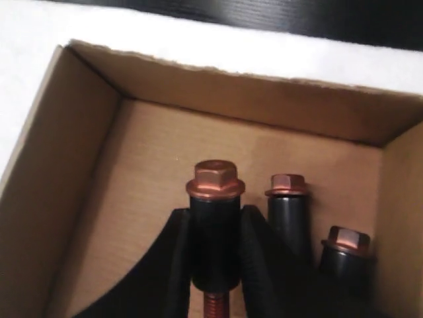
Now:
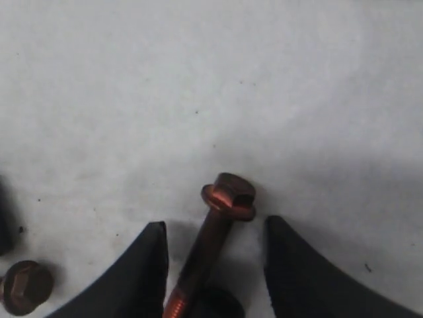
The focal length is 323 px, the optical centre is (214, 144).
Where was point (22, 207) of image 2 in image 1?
out of view
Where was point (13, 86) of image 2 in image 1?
out of view
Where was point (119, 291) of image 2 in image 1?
on the gripper
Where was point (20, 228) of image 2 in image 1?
out of view
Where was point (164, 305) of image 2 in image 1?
on the gripper
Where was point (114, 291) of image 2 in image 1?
on the gripper
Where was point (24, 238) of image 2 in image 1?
out of view
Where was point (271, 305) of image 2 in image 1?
on the gripper
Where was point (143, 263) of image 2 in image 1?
on the gripper
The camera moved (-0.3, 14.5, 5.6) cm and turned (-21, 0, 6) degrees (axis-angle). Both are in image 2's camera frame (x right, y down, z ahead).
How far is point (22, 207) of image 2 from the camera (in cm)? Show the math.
In image 1: out of view, so can't triangulate
Depth ≈ 13.7 cm
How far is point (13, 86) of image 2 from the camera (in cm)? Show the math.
In image 1: out of view, so can't triangulate
Depth ≈ 13.5 cm
